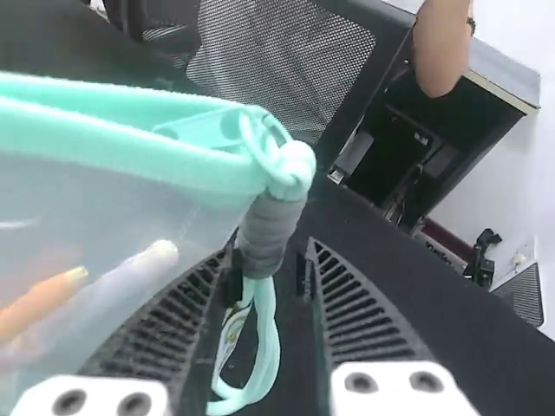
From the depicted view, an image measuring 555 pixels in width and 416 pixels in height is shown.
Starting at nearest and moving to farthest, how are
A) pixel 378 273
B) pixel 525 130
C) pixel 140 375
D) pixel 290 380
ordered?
pixel 140 375 < pixel 290 380 < pixel 378 273 < pixel 525 130

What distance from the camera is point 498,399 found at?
1.155ft

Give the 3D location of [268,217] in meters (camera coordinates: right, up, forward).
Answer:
(-0.006, -0.003, 0.126)

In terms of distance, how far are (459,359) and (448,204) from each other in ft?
4.650

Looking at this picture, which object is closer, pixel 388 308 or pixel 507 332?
pixel 388 308

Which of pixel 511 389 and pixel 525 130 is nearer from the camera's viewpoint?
pixel 511 389

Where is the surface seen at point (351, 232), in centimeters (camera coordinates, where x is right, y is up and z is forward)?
(7.2, -2.7, 42.6)

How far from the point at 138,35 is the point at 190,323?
596mm

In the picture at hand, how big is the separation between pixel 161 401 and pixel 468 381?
14.04 inches

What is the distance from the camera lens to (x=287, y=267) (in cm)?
35.7

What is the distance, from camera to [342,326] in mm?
98

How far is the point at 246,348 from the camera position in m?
0.289

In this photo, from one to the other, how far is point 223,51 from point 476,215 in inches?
54.93

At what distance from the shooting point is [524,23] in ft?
4.282

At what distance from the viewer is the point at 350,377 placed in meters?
0.078

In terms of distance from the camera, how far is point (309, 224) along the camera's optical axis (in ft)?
1.332

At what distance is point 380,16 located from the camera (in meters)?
0.450
